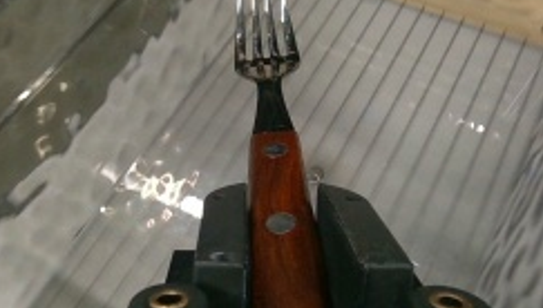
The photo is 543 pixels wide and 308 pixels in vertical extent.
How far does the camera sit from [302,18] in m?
0.261

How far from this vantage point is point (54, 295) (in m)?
0.189

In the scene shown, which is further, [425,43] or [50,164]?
[425,43]

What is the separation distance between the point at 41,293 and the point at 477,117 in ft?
0.667

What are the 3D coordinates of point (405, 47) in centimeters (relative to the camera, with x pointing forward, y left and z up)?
(24.8, -6.5, 5.2)

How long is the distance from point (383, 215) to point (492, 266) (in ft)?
0.146

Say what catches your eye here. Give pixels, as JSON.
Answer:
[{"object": "fork", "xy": [273, 159]}]

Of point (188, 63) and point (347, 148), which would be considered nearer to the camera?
point (347, 148)

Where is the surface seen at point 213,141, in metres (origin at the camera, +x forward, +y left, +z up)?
(0.223, 0.027, 0.005)

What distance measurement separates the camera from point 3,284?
191 millimetres

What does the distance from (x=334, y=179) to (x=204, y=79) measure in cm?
8.2

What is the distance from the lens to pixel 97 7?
0.691 ft

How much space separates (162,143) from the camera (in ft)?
0.731

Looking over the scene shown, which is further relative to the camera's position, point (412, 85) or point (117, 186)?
point (412, 85)

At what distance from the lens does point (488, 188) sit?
0.207 m

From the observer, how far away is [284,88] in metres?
0.238

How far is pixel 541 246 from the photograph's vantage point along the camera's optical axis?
5.44 inches

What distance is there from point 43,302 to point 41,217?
35mm
